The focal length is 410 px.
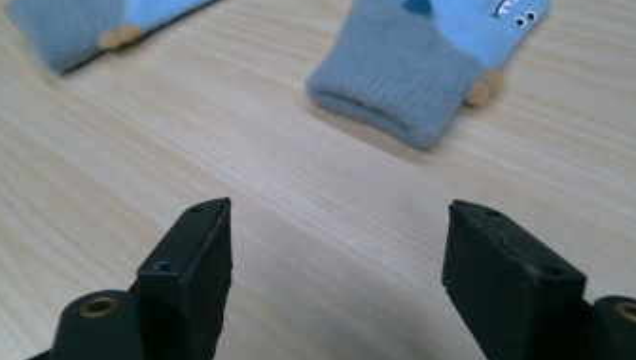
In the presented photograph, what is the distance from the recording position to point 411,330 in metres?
0.125

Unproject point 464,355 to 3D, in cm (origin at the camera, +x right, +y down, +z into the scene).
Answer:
(4.3, 5.1, 12.0)

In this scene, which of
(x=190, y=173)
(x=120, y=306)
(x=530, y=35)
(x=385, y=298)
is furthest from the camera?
(x=530, y=35)

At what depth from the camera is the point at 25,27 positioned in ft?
0.641

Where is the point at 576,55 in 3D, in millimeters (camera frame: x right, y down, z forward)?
(106, -51, 176)

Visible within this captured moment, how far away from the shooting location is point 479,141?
0.519 ft

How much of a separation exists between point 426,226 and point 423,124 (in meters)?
0.038

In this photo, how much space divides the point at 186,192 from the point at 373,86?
0.083m

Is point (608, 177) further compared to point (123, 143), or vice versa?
point (123, 143)

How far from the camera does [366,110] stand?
16.1 centimetres

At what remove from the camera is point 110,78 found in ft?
0.643

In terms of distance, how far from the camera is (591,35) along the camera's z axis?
0.596 feet

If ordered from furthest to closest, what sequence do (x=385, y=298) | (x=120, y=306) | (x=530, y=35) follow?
(x=530, y=35)
(x=385, y=298)
(x=120, y=306)

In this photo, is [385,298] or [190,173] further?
[190,173]

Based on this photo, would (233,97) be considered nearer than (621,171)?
No

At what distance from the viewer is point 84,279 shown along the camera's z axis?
0.142 m

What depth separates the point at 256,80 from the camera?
0.186 m

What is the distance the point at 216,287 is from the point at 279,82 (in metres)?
0.122

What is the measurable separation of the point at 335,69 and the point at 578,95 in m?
0.095

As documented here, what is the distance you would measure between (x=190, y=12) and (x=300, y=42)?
0.067 metres

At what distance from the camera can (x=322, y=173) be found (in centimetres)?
15.7

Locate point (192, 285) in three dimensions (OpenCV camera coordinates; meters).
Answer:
(-0.021, 0.017, 0.067)

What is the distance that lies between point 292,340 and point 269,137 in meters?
0.080
